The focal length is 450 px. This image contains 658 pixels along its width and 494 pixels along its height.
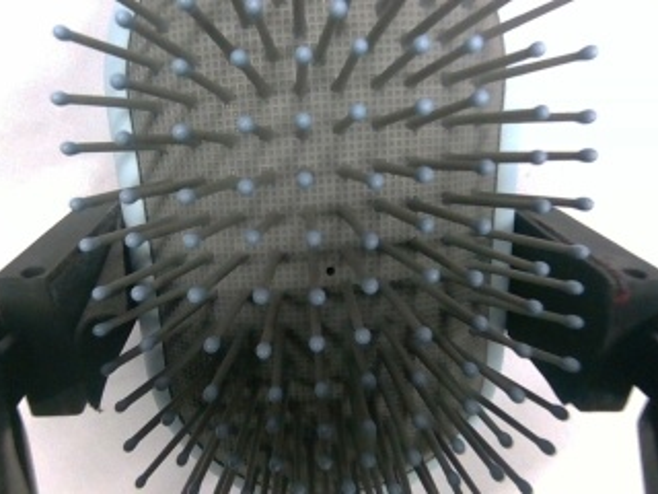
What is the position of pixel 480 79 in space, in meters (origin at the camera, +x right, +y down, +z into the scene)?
(0.026, -0.029, 0.080)

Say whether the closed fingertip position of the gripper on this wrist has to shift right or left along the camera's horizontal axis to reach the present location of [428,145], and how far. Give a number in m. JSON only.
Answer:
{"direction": "right", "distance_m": 0.022}

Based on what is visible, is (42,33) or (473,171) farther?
(42,33)

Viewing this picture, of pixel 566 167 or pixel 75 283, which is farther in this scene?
pixel 566 167

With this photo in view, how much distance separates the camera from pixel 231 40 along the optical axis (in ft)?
0.250

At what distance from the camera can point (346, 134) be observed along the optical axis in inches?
3.21

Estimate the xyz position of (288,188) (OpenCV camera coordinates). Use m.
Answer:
(-0.008, -0.011, 0.084)

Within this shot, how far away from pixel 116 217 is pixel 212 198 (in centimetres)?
1.9

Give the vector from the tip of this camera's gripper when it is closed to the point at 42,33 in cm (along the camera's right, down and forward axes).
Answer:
(-7.4, -5.4, 0.7)

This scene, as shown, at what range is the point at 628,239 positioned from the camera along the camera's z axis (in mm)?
152

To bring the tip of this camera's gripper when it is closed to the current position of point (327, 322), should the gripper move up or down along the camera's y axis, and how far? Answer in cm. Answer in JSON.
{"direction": "down", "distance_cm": 2.0}

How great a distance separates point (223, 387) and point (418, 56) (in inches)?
2.90

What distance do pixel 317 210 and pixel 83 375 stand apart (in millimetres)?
50

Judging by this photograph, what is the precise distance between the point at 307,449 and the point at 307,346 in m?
0.020

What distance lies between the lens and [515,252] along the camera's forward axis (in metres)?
0.090

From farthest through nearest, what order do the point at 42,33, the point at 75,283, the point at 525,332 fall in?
the point at 42,33, the point at 525,332, the point at 75,283

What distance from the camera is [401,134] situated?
0.271 ft

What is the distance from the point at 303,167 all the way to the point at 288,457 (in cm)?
5.7

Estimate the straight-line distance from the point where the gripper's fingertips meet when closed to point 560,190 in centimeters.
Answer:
8.7

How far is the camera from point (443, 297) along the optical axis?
3.35 inches

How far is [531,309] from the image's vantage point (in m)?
0.082

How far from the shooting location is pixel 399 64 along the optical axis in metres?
0.076

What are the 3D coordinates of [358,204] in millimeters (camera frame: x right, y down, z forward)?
(5, -8, 86)

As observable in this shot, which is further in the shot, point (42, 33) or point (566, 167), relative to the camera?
point (566, 167)

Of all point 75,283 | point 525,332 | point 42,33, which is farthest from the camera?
point 42,33

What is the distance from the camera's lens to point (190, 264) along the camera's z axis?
8.3 centimetres

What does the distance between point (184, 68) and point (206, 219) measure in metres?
0.028
